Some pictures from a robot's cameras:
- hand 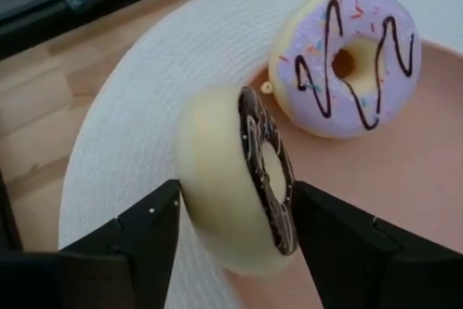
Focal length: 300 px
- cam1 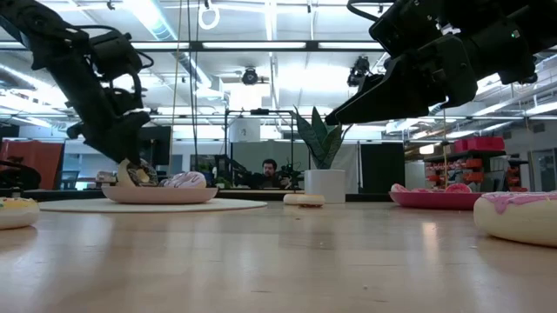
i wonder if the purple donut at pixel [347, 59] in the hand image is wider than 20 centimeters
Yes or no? no
